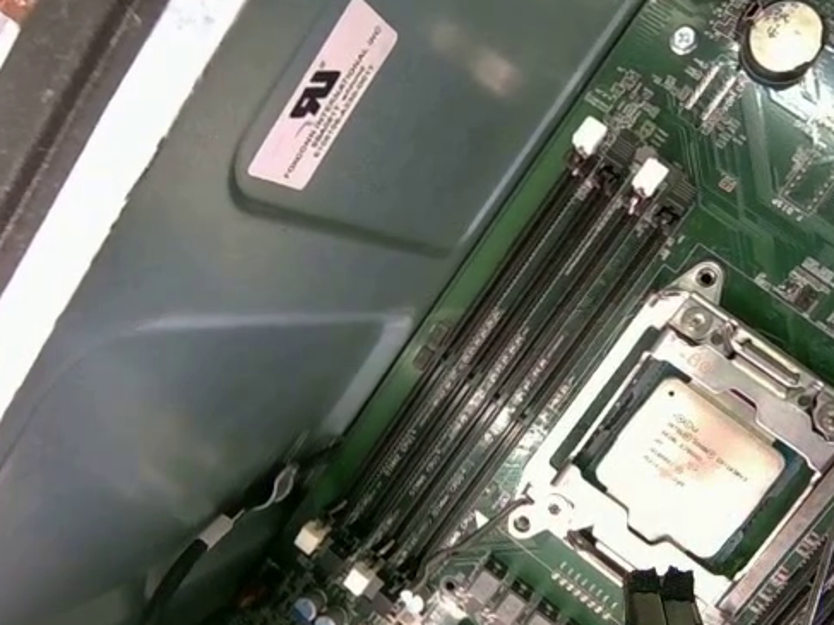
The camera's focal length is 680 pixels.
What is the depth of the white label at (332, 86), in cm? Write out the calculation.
True size ≈ 3.0 cm
Opposite edges: (273, 182), (377, 15)
Apparent size = √((377 - 273)² + (182 - 15)²) = 197 px
Distance from the camera = focal length · true size / apparent size = 680 · 3.0 / 197 = 10.4 cm
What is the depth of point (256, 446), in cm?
17.3
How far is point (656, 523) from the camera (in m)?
0.195
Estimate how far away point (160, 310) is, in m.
0.101
